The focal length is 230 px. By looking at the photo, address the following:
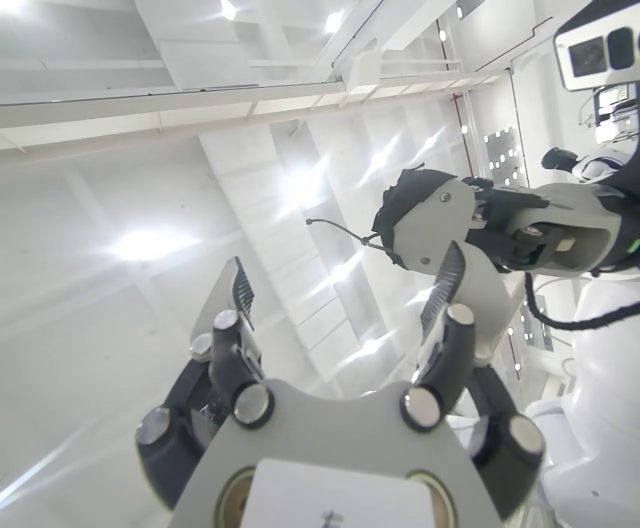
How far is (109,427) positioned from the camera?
11.388 feet

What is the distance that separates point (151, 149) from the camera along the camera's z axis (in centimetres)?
394.5

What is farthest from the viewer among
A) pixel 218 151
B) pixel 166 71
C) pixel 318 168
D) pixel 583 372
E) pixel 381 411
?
pixel 318 168

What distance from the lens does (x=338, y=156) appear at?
17.798 ft

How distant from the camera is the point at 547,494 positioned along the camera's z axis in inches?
10.06

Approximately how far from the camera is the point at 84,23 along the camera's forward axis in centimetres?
289.5

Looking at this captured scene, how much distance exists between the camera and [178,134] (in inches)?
153.88

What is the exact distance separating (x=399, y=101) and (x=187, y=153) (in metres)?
5.541

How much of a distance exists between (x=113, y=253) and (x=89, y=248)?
287 mm

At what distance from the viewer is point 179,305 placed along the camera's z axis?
13.546 ft

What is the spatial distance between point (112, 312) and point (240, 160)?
346.7 cm

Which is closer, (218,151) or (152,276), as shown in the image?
(152,276)

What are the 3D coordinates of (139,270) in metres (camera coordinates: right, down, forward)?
(-3.411, 0.406, 3.801)

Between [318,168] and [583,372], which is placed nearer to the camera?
[583,372]

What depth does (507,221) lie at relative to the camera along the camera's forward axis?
11.6 cm

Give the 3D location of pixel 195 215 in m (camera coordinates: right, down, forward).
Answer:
(-2.781, -0.614, 4.304)

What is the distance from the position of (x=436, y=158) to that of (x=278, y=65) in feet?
15.929

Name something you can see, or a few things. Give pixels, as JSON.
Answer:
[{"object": "zip tie", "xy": [345, 230]}]
